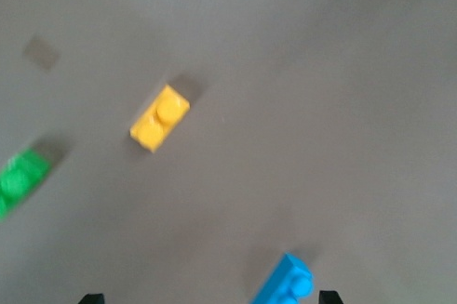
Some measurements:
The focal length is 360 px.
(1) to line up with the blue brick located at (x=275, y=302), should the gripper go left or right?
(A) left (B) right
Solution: (B) right
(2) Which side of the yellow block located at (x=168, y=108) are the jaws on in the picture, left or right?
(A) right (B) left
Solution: (A) right
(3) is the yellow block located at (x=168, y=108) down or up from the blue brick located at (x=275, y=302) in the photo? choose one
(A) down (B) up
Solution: (B) up
